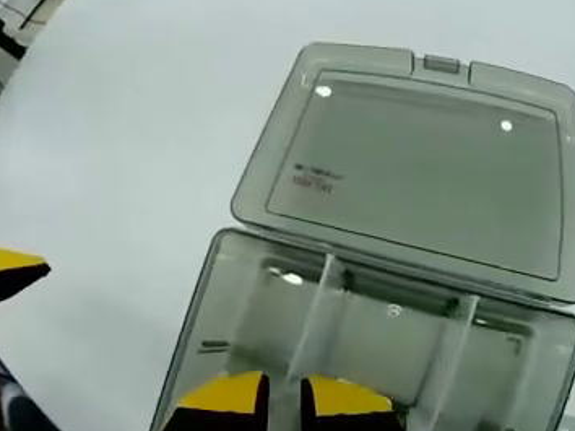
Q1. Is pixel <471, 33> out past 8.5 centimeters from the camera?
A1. yep

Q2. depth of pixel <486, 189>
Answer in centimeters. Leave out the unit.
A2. 13.9

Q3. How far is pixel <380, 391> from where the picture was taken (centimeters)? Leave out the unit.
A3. 14.5

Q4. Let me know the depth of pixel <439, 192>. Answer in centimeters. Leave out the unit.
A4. 14.5

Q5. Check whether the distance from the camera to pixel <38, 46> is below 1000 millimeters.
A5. yep

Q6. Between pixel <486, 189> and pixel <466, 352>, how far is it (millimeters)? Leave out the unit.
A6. 77

